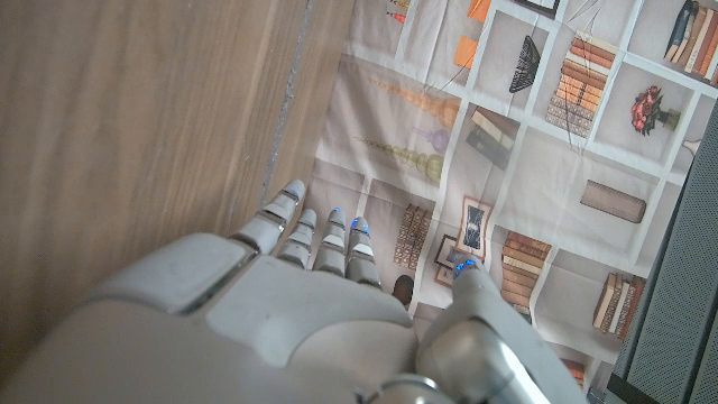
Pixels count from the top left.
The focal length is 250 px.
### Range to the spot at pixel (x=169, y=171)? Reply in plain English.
The range from the camera to the spot at pixel (x=169, y=171) is 132 millimetres.

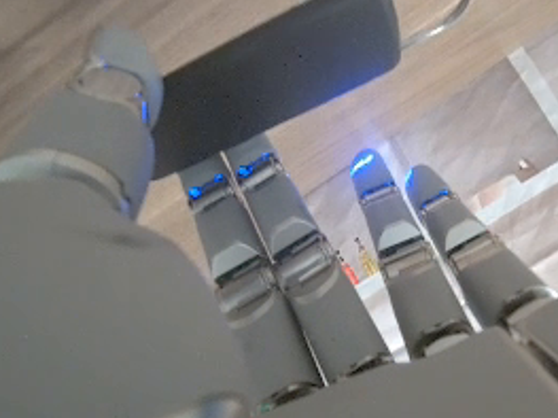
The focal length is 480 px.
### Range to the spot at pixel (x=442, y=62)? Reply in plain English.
The range from the camera to the spot at pixel (x=442, y=62) is 418 millimetres.

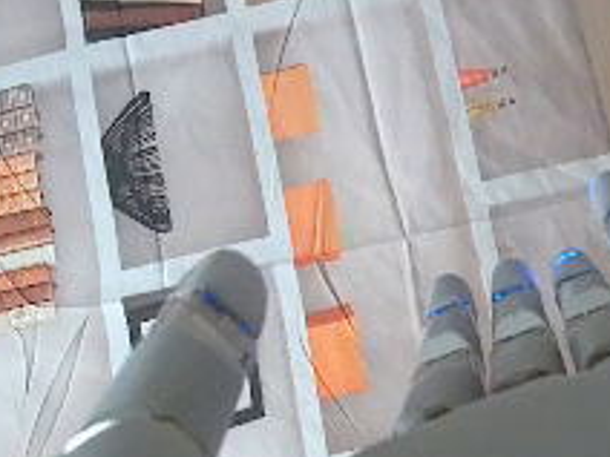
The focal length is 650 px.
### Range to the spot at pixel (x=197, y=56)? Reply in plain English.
The range from the camera to the spot at pixel (x=197, y=56) is 590 millimetres.

